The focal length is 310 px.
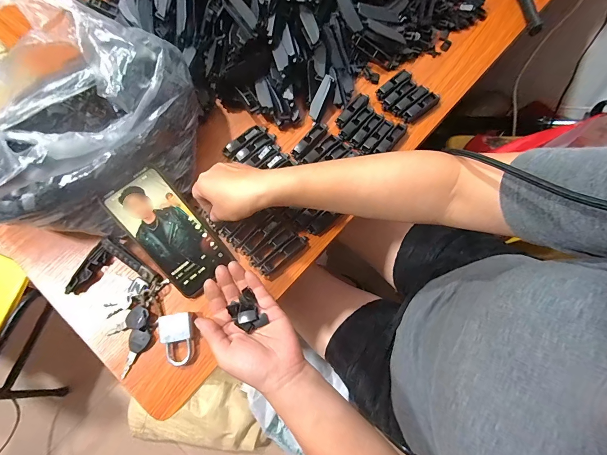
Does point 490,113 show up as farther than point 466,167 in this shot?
Yes

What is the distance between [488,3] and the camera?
54.3 centimetres

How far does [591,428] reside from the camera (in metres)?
0.174

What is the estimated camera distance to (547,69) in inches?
35.08

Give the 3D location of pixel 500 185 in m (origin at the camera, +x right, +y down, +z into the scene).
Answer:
(0.163, -0.035, 0.259)

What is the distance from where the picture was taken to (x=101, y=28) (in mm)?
355

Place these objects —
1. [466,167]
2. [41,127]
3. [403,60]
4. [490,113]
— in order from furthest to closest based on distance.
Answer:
[490,113], [403,60], [41,127], [466,167]

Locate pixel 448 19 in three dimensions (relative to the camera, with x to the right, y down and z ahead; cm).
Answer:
(24.4, -35.1, 52.7)

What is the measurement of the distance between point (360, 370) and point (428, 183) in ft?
1.085

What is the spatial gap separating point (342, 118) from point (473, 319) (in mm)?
327

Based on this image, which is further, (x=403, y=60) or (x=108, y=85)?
(x=403, y=60)

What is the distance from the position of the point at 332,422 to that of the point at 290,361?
69mm

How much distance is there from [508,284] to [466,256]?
26.8cm

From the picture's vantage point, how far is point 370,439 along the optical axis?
0.309 meters

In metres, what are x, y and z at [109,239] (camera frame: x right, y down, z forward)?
(-0.252, 0.016, 0.406)

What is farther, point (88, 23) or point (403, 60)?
point (403, 60)

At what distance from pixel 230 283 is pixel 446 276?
310 mm

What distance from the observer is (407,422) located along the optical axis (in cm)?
41.8

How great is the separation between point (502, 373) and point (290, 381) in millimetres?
181

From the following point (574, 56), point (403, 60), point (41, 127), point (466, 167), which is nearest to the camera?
point (466, 167)

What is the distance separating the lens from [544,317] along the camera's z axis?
220mm

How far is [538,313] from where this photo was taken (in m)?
0.224

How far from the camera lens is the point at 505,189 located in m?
0.256
